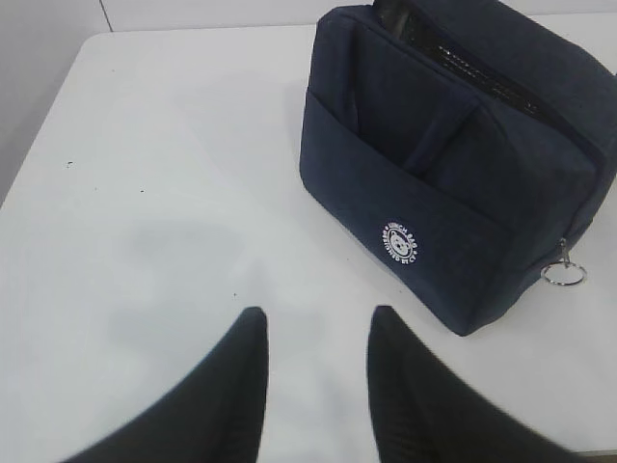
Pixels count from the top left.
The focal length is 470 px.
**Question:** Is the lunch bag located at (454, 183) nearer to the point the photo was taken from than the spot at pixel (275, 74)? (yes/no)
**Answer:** yes

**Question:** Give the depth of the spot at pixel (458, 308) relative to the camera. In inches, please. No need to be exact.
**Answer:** 14 inches

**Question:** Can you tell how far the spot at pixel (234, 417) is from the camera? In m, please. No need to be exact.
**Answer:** 0.08 meters

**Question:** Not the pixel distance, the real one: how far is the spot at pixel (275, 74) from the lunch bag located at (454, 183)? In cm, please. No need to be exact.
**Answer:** 36 centimeters

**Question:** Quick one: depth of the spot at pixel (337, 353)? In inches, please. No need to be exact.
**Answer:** 14 inches

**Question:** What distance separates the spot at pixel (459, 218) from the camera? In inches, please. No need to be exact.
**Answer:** 12 inches

